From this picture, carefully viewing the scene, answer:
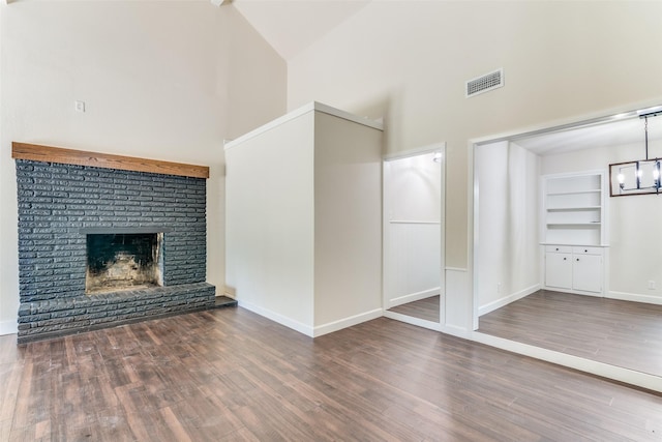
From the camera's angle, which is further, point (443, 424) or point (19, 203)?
point (19, 203)

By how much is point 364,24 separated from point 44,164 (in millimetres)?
4716

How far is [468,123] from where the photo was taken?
3.60 meters

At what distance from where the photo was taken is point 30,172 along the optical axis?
3.83 meters

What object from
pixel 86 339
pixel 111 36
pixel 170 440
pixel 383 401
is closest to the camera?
pixel 170 440

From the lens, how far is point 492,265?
469 cm

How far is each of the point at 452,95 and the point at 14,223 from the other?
544 centimetres

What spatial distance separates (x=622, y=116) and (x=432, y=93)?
6.09ft

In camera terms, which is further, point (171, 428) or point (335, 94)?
point (335, 94)

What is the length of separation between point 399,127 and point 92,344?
443 centimetres

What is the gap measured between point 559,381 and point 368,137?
3255 millimetres

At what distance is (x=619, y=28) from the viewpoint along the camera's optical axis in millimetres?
2631

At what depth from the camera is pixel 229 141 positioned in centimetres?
550

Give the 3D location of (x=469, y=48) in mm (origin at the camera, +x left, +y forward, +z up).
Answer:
(-1562, 3584, 1953)

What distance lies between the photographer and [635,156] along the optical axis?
17.3 feet

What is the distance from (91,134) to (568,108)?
559 cm

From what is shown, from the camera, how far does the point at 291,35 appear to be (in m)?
5.75

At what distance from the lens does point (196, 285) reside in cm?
496

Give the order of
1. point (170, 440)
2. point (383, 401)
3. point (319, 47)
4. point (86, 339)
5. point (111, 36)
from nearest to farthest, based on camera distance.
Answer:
point (170, 440)
point (383, 401)
point (86, 339)
point (111, 36)
point (319, 47)

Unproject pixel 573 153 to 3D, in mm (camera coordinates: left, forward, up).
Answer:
(-4529, 5918, 1255)

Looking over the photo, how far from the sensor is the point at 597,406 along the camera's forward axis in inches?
89.4

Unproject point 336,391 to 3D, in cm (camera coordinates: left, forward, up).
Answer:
(-4, 245, -132)
